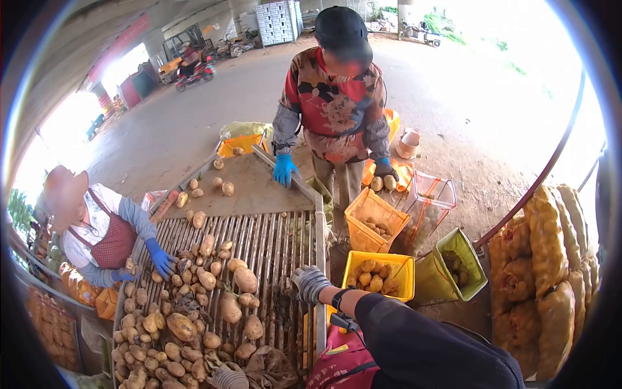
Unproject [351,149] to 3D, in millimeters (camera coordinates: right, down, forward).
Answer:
(202, -231, 890)

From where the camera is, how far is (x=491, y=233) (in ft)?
3.368

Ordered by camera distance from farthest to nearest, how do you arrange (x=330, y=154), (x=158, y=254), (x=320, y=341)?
(x=330, y=154), (x=158, y=254), (x=320, y=341)

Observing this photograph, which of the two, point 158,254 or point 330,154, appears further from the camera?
point 330,154

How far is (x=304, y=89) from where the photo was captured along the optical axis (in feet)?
2.278

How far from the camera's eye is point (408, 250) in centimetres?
121.6

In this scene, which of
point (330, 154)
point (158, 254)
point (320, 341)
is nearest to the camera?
point (320, 341)

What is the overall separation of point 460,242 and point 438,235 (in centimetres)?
60.6

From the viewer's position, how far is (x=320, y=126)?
0.800 meters

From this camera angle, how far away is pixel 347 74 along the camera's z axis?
0.596m

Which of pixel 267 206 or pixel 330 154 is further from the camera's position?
pixel 330 154

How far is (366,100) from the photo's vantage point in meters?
0.688

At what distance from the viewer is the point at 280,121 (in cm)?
79.8

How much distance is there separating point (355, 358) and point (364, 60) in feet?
2.907

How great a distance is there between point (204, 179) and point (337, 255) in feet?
3.500

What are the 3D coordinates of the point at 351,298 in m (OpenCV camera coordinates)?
(0.095, 0.215, 0.390)

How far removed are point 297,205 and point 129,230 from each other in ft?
2.777

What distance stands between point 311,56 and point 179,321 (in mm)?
1055

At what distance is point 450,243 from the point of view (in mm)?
828

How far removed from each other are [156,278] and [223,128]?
2140 mm

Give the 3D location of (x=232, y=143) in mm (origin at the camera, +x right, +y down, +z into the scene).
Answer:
(-526, -393, 1279)

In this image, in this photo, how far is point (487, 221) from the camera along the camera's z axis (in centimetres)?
125.6
